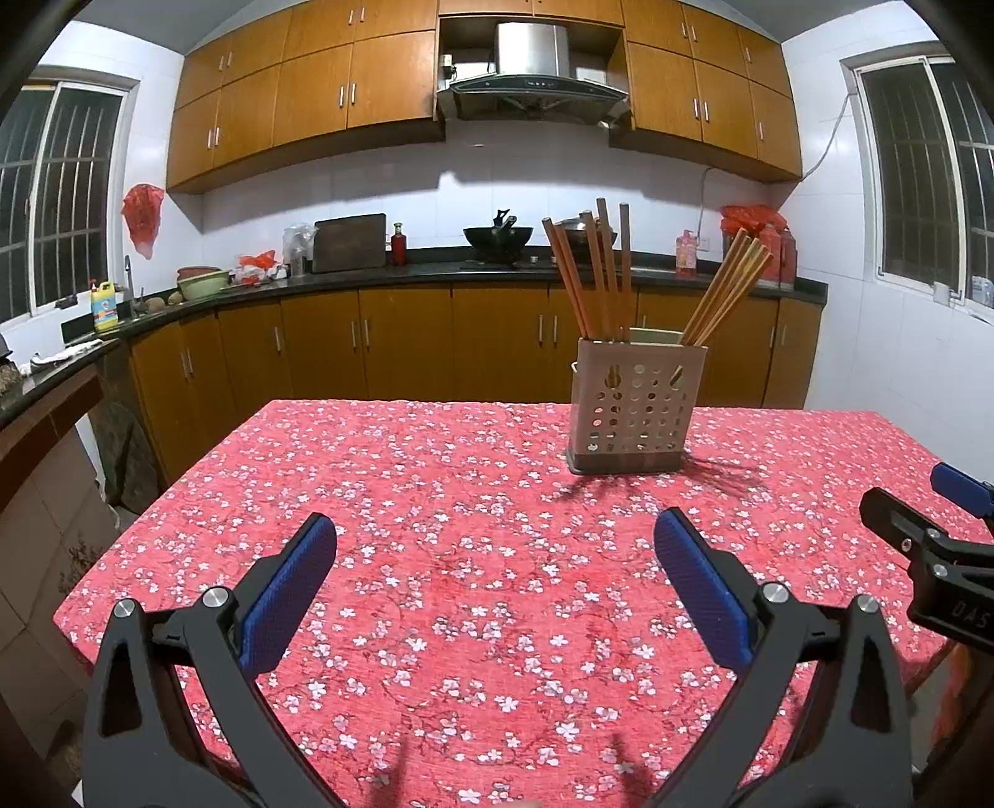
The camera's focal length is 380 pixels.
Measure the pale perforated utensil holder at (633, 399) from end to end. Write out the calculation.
Real size: about 15.6 cm
Edges: (630, 473), (642, 328)
Size in the image = sqrt((642 - 630)^2 + (473 - 328)^2) = 145 px
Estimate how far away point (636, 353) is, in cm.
34.1
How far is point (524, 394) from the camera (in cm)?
162.2
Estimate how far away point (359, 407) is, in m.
0.55
